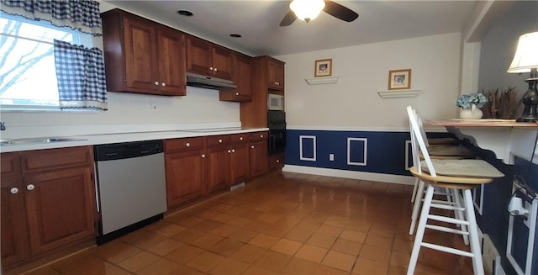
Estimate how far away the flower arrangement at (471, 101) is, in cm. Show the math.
Opposite edges: (455, 102), (488, 100)
True size ≈ 25.0 cm
Size in the image = √((488 − 455)² + (102 − 100)²) = 33 px
Focal length ≈ 250 px
Depth = focal length × true size / size in the image = 250 × 25.0 / 33 = 189.4 cm
